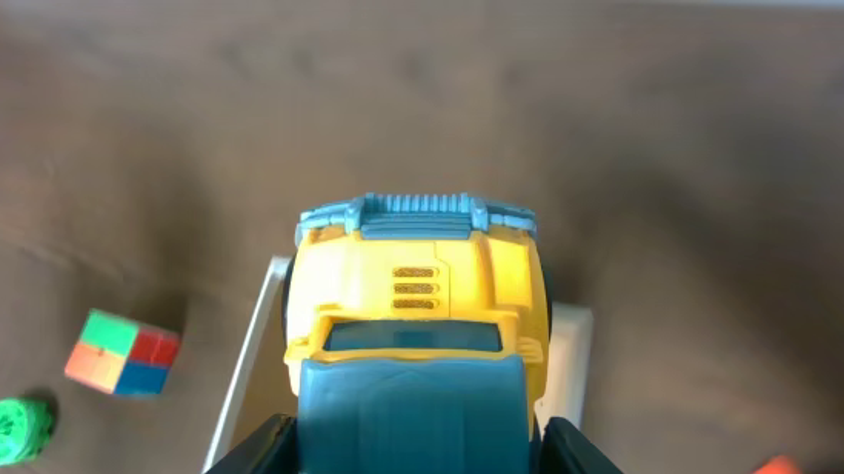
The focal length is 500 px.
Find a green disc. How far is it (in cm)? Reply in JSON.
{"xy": [16, 420], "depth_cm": 39.8}
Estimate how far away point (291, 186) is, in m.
0.430
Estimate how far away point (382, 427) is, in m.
0.078
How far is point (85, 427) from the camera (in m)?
0.408
